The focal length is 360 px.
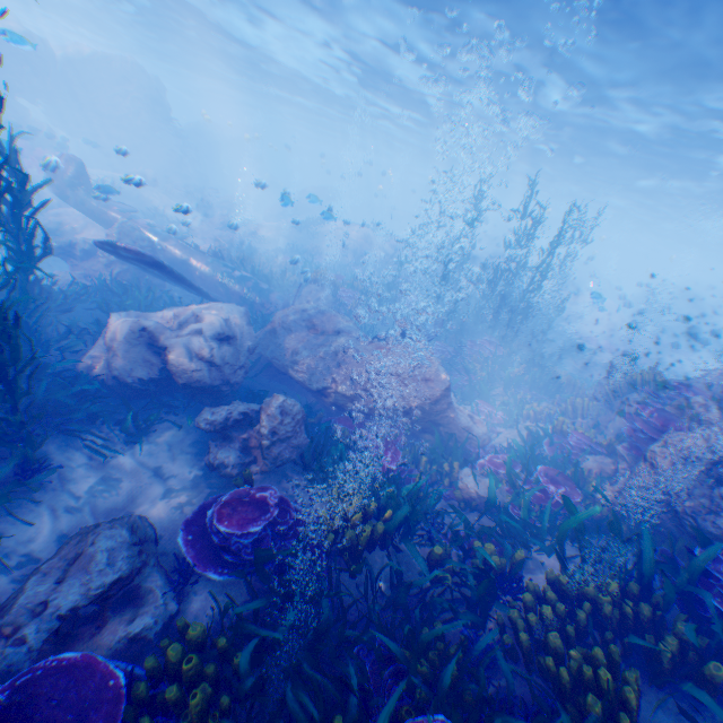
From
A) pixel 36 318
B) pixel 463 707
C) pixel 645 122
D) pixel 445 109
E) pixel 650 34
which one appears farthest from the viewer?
pixel 445 109

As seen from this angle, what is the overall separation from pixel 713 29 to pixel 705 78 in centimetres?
314

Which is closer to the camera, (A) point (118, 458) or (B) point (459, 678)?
(B) point (459, 678)

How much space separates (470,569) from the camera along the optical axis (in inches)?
216

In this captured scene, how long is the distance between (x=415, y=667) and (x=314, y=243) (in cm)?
2781

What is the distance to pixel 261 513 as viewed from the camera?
5438 millimetres

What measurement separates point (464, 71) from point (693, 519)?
72.4 feet

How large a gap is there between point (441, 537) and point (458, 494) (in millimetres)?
1523

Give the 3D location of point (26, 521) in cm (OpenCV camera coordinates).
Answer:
(-469, 224, 507)

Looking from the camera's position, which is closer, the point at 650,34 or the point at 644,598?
the point at 644,598

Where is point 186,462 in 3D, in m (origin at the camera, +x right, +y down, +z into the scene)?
(-3.50, 2.03, 7.25)

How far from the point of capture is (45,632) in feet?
12.6

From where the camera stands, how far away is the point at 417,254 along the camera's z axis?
2217 centimetres

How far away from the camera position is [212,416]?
7.10 m

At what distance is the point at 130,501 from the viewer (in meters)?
6.37

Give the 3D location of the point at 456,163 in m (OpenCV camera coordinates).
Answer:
(11.51, -23.91, 43.59)

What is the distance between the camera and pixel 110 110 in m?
27.4

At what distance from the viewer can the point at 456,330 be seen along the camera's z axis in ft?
64.4

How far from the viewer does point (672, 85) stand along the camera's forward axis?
14383 millimetres

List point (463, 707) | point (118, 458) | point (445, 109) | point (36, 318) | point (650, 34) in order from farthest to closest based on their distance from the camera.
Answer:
point (445, 109) > point (650, 34) > point (36, 318) > point (118, 458) > point (463, 707)

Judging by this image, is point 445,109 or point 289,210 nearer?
point 445,109

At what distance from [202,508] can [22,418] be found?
2.90m

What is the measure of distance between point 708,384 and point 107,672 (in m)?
13.8
